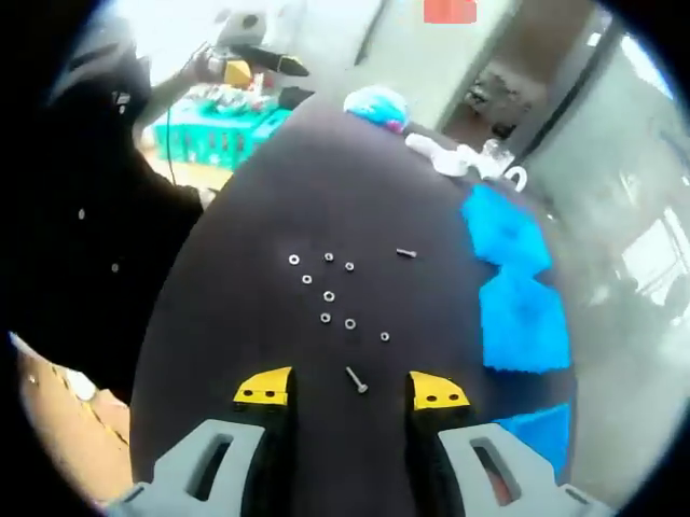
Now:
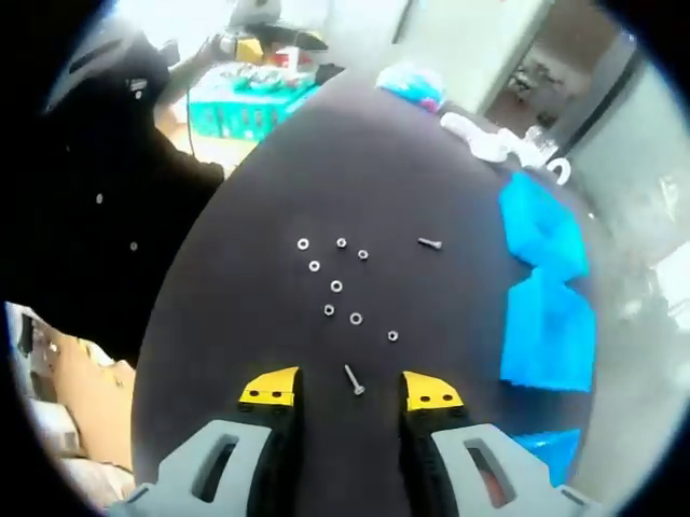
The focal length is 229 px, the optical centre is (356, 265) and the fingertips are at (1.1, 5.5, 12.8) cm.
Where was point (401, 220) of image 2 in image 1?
[379, 234]
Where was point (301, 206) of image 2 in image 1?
[287, 224]
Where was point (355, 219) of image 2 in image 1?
[337, 234]
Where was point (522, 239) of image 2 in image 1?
[487, 243]
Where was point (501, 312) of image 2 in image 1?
[476, 309]
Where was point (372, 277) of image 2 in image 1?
[360, 286]
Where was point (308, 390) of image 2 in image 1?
[301, 389]
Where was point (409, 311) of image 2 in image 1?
[396, 314]
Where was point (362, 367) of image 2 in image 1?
[361, 367]
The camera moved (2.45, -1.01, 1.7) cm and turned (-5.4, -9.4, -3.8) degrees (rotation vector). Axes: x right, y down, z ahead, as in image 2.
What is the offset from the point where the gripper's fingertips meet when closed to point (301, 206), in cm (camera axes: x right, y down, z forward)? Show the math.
Match in image 1: (287, 224)
Lens distortion: small
With the camera's turn undone = (287, 224) rotated by (5.4, 9.4, 3.8) degrees = (329, 200)
Parallax in x = 329 - 301 = 28 px
Pixels from centre = 329 - 356 = -27 px
Depth = (focal length × move right - pixels from centre × move ahead) / parallax = (229 × 2.45 - (-27) × 1.7) / 28 = (561.05 - (-45.9)) / 28 = 606.95 / 28 = 21.7 cm
Right of the camera ≈ -5.5 cm
Down from the camera ≈ -5.9 cm
From the fingertips = (right, down, depth) - fingertips = (-5.5, -5.9, 21.7) - (1.1, 5.5, 12.8) = (-6.6, -11.4, 8.9) cm
Between the fingers? no
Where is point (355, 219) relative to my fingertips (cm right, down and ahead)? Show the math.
Match in image 1: (337, 234)
Lens distortion: small
With the camera's turn undone = (337, 234) rotated by (5.4, 9.4, 3.8) degrees = (378, 212)
Parallax in x = 378 - 355 = 23 px
Pixels from centre = 378 - 356 = 22 px
Depth = (focal length × move right - pixels from centre × move ahead) / parallax = (229 × 2.45 - 22 × 1.7) / 23 = (561.05 - 37.4) / 23 = 523.65 / 23 = 22.8 cm
Right of the camera = (x - centre x) × depth / focal length = (355 - 356) × 22.8 / 229 = -0.1 cm
Down from the camera = (y - centre y) × depth / focal length = (219 - 265) × 22.8 / 229 = -4.6 cm
From the fingertips = (right, down, depth) - fingertips = (-0.1, -4.6, 22.8) - (1.1, 5.5, 12.8) = (-1.2, -10.1, 10.0) cm
Between the fingers? no
